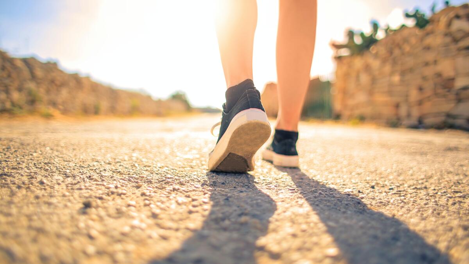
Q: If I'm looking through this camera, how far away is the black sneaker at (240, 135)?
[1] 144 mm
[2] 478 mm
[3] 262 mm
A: 2
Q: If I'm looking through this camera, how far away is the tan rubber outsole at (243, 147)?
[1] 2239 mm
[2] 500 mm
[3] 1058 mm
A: 2
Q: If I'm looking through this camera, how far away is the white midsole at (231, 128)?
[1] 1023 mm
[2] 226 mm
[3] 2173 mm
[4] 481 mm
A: 4
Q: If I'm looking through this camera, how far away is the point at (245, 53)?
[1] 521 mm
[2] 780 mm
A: 1
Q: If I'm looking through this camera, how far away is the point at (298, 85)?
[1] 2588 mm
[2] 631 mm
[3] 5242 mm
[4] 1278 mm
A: 2
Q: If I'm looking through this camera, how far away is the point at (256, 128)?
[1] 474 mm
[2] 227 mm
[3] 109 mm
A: 1
